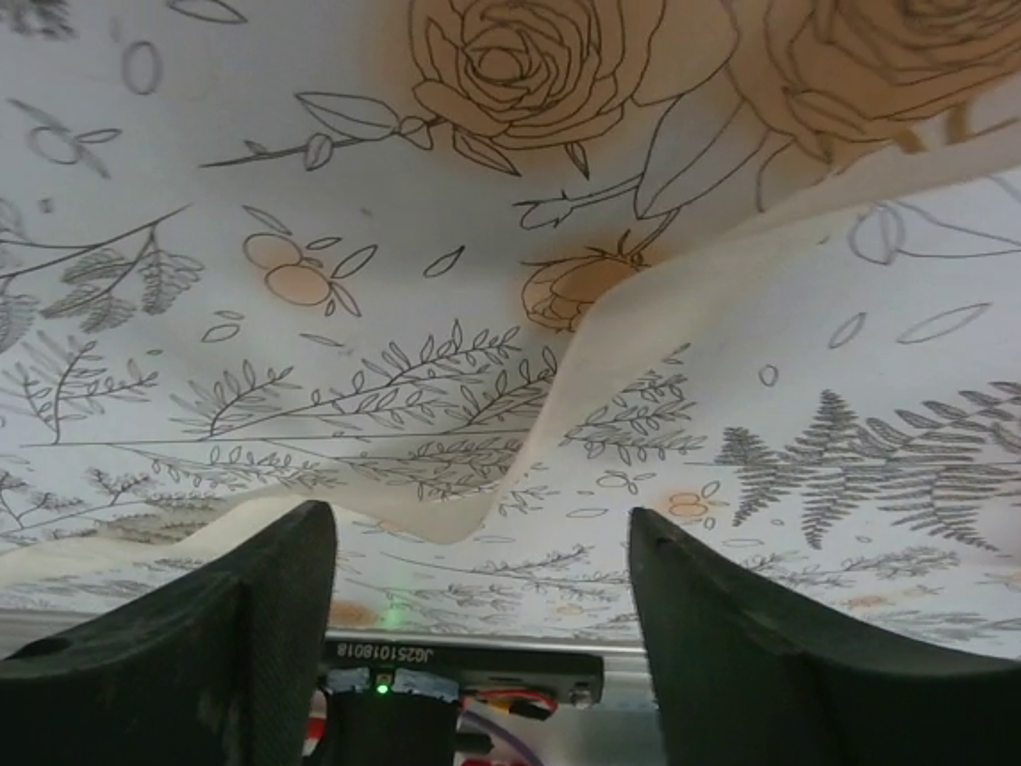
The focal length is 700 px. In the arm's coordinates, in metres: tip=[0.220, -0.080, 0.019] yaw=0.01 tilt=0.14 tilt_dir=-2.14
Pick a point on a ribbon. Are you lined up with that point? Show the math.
Ribbon: at (638, 320)
Going straight down, the gripper lands at: (484, 458)
Offset right in the picture: about 0.025 m
Offset up in the picture: about 0.050 m
Picture right, in the arm's axes = (cos(yaw), sin(yaw)) = (cos(0.01), sin(0.01)) = (1.000, 0.010)
Picture up, in the arm's axes = (-sin(yaw), cos(yaw)) = (-0.010, 1.000)
Move = offset right * picture right + offset up * picture up = 0.025 * (1.000, 0.010) + 0.050 * (-0.010, 1.000) = (0.025, 0.050) m
Target = tip + move = (0.220, -0.080) + (0.025, 0.050) = (0.245, -0.030) m
Length of the move = sqrt(0.025^2 + 0.050^2) = 0.056 m
Lined up (within 0.02 m)? 0.056 >= 0.02, so no
